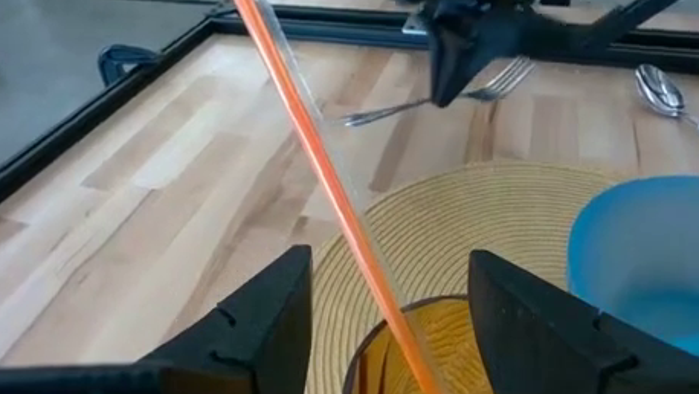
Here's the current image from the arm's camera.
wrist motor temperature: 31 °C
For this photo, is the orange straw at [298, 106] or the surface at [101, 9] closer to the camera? The orange straw at [298, 106]
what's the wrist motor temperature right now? 31 °C
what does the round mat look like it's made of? woven straw-like material
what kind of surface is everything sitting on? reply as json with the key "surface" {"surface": "wooden tabletop"}
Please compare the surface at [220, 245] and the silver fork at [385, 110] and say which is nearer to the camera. The surface at [220, 245]
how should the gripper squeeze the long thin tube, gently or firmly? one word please gently
